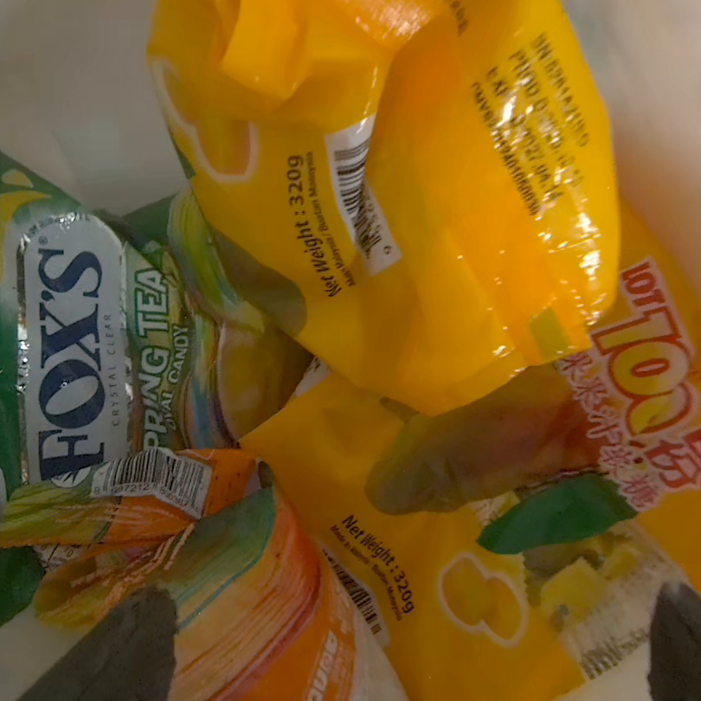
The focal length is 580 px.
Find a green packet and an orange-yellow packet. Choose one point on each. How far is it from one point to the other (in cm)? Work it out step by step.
Green packet: pixel (93, 348), depth ≈ 19.7 cm
Orange-yellow packet: pixel (381, 103), depth ≈ 13.6 cm
Gap in the image plane ≈ 11.6 cm
Depth gap = 19.7 - 13.6 = 6.1 cm
Total distance = √(gap in the image plane² + depth gap²) = √(11.6² + 6.1²) = 13.1 cm
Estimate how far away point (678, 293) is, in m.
0.180
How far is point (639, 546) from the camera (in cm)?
19.5
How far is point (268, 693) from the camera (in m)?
0.133
